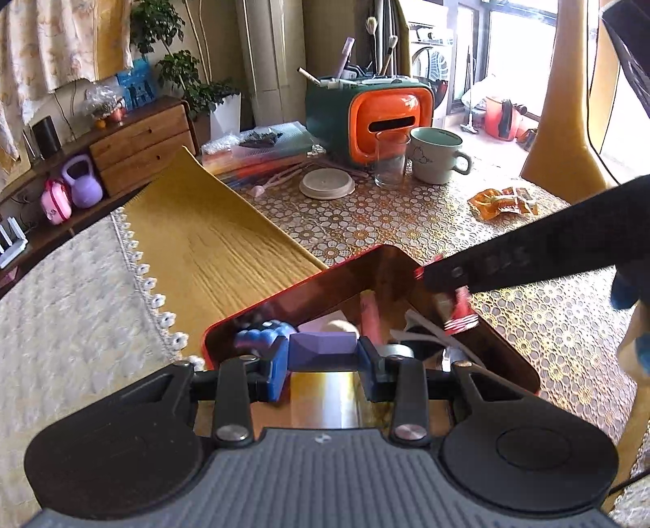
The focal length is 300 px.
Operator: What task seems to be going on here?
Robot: You seem to be moving a purple block into or out of an open container of small items on a table.
Operator: Work out how far the open red tin seen at <308, 284> is from the spot seen at <406, 227>. Measure in inches.
Robot: Approximately 7.8 in.
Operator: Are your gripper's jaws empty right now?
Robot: No, they hold a purple block.
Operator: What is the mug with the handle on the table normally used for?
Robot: It is normally used for drinking beverages such as tea or coffee.
Operator: Point <79, 402> from the purple faceted block seen at <323, 345>, distance (inches)?
Robot: Approximately 11.0 in.
Operator: Depth estimate for the open red tin seen at <308, 284>, please. Measure in inches.
Robot: Approximately 9.4 in.
